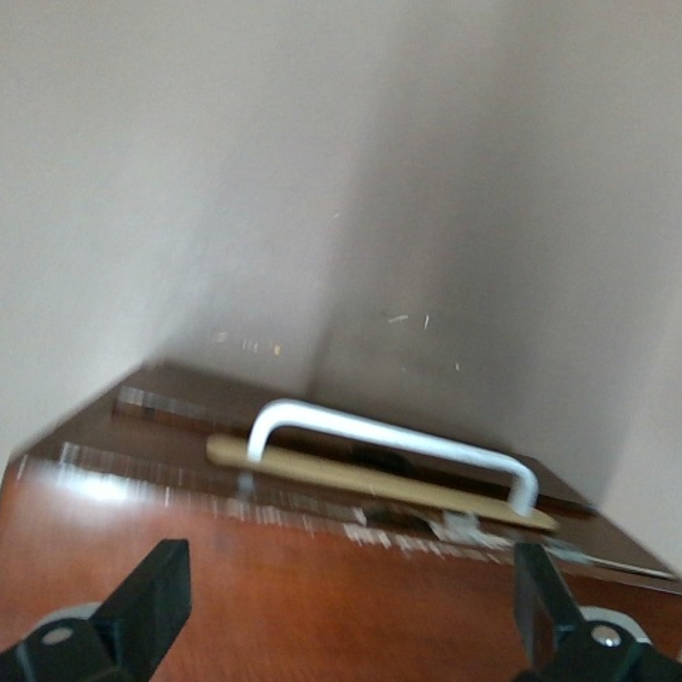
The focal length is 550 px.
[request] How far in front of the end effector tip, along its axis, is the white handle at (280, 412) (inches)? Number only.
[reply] 5
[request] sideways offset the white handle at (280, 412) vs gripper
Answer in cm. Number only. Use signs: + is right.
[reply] -4
